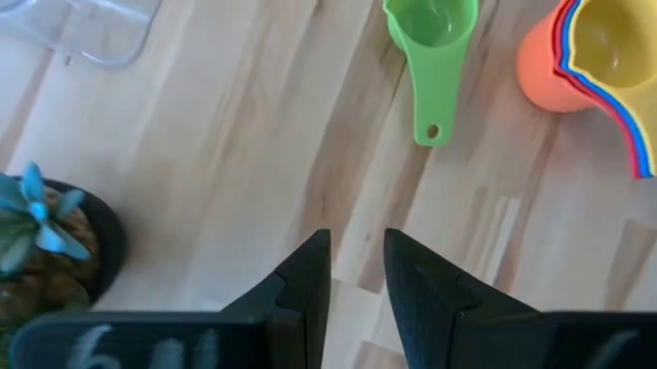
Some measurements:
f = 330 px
<question>Do you need to move left to be aligned with the green measuring cup? (yes/no)</question>
<answer>No.</answer>
<question>how far till the fingertips are even with the green measuring cup
In centimeters, please. Roughly is fine.</question>
<answer>~21 centimetres.</answer>
<question>As seen by the hand camera, should the hand move up or down to line up on the green measuring cup?</question>
<answer>Up.</answer>
